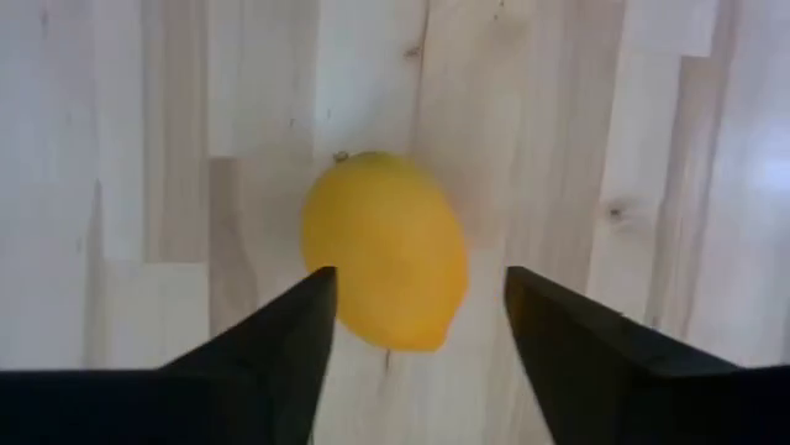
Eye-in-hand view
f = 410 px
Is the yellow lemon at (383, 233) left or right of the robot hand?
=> Left
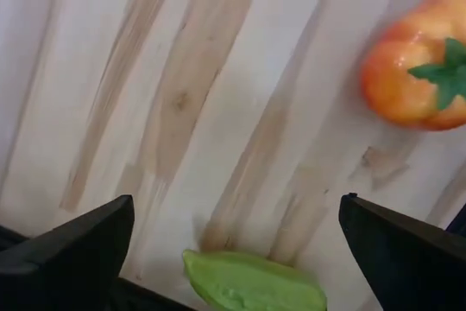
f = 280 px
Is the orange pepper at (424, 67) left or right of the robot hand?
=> Right
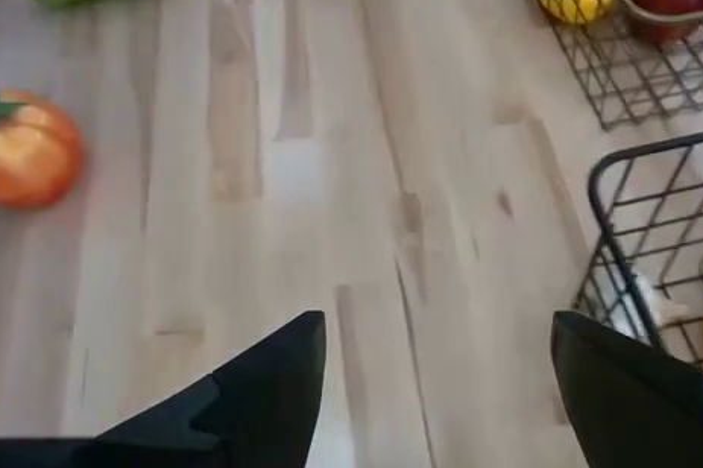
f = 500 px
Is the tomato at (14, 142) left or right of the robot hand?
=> Left
